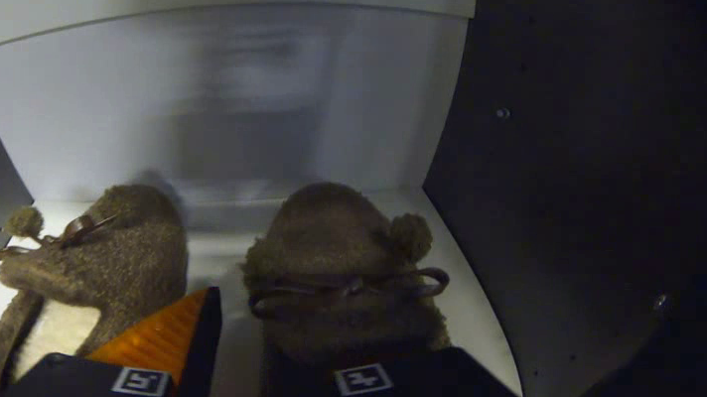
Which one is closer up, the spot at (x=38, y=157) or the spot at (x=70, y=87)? the spot at (x=70, y=87)
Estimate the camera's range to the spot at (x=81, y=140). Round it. approximately 0.16 metres
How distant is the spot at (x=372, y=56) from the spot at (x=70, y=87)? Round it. approximately 0.19 metres
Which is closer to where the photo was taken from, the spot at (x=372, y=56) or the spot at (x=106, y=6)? the spot at (x=106, y=6)
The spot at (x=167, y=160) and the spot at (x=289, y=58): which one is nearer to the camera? the spot at (x=289, y=58)
